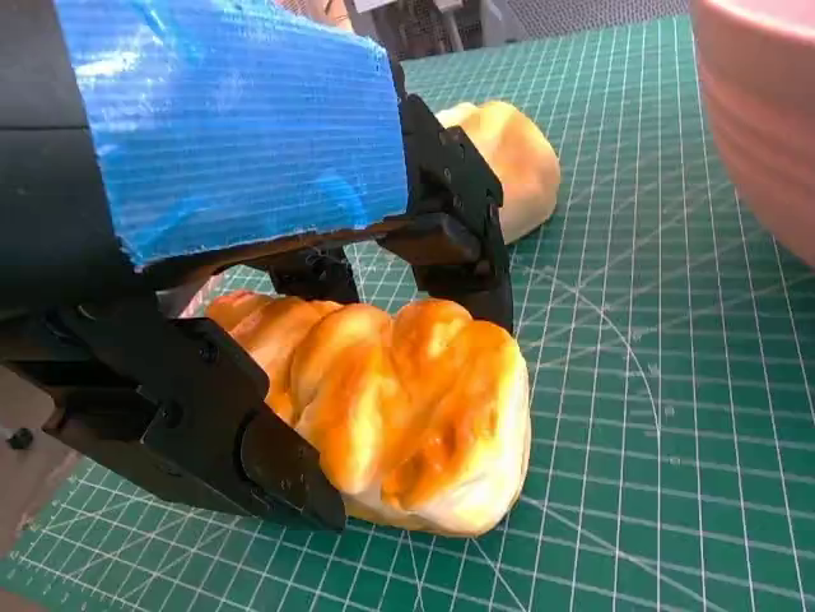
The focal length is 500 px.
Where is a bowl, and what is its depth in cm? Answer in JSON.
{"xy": [754, 43], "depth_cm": 10.4}
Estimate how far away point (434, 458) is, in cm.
11.1
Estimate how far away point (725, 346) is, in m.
0.159
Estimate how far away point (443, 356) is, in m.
0.122
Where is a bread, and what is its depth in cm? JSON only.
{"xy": [507, 139], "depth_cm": 20.8}
